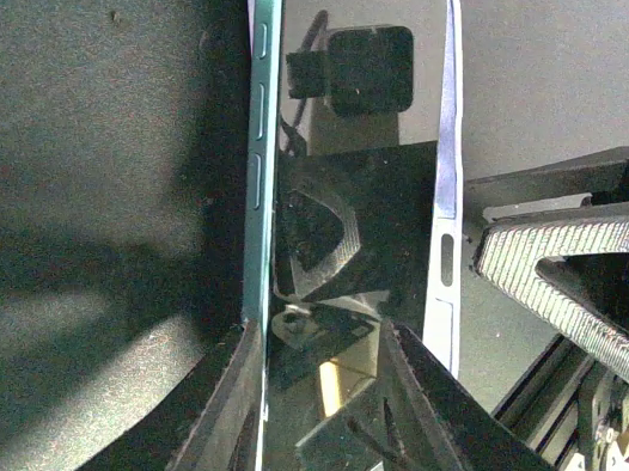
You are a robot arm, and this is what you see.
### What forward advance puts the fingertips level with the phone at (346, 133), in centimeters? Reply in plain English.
Along where the gripper points, the separation between its tips and the phone at (346, 133) is 3.6 cm.

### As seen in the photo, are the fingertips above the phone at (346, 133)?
No.

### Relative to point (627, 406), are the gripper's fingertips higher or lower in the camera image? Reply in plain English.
In the camera image, the gripper's fingertips appear higher than point (627, 406).

